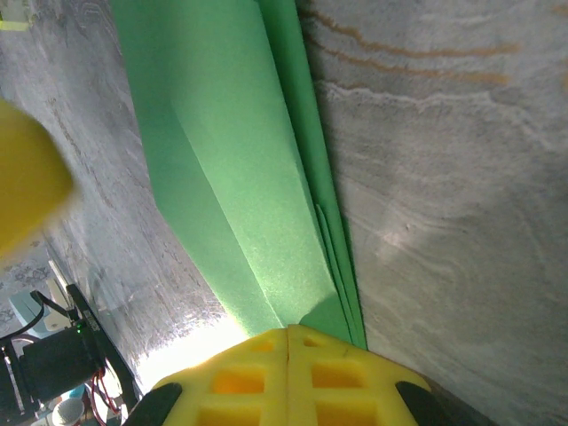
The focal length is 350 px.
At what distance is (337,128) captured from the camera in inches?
2.60

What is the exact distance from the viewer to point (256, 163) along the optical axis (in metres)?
0.09

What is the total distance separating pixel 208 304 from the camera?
0.443ft

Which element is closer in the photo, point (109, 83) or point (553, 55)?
point (553, 55)

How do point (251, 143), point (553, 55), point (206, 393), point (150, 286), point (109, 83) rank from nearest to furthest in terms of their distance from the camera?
point (553, 55) → point (206, 393) → point (251, 143) → point (109, 83) → point (150, 286)

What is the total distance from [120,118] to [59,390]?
13.08 inches

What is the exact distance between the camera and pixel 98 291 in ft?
1.05

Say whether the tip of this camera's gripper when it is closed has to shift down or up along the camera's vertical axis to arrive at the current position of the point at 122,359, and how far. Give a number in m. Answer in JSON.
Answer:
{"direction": "down", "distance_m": 0.104}

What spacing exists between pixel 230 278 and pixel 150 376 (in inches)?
7.32

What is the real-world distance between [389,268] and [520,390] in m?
0.03

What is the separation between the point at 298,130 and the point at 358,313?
0.04 meters

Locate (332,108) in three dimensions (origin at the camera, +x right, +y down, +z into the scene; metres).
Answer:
(0.009, -0.020, 0.066)

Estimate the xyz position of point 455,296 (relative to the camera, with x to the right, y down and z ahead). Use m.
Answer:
(0.028, 0.014, 0.057)

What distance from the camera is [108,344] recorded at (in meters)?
0.35

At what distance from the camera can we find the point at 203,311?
14.0 centimetres

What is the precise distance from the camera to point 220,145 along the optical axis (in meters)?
0.10

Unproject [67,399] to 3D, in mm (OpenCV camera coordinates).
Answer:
(-429, 367, 674)

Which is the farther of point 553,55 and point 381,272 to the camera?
point 381,272

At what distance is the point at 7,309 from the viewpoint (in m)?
0.58

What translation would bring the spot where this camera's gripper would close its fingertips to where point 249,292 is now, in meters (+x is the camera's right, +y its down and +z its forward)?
(-0.012, -0.011, 0.013)

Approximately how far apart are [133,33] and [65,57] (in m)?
0.11

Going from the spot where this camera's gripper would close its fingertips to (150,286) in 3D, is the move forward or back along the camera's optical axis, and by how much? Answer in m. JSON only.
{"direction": "forward", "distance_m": 0.093}

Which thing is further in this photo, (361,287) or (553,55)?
(361,287)

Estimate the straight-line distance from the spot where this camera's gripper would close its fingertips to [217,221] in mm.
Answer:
43

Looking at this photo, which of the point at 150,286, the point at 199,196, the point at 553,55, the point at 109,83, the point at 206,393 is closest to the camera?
the point at 553,55

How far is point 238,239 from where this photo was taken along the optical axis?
0.10 m

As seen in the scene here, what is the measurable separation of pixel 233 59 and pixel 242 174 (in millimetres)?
28
